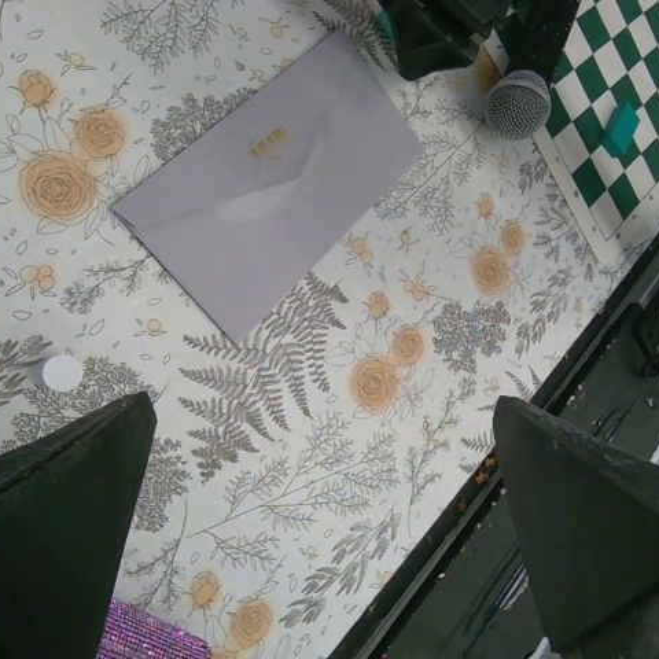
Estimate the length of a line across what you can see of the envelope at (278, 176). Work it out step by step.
Real size ~ 10.8 cm
Endpoints: (226, 119), (336, 241)
Size in the image = sqrt((336 - 226)**2 + (241 - 119)**2) = 164 px
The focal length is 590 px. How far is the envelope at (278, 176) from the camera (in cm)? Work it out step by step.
Depth = focal length * real size / size in the image = 590 * 10.8 / 164 = 38.9 cm
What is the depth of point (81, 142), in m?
0.34
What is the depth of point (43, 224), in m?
0.32
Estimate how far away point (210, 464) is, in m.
0.36
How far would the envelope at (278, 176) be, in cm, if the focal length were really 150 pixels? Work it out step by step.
Depth = focal length * real size / size in the image = 150 * 10.8 / 164 = 9.9 cm
